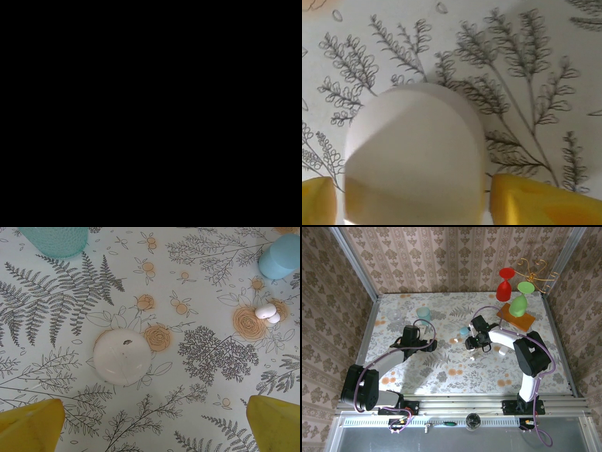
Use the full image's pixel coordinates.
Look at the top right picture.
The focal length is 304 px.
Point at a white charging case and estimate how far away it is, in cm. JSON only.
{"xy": [414, 146], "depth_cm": 8.4}
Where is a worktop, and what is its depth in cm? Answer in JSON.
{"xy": [546, 5], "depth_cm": 9.2}
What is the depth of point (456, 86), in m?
0.102
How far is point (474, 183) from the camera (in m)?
0.082
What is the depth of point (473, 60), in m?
0.100
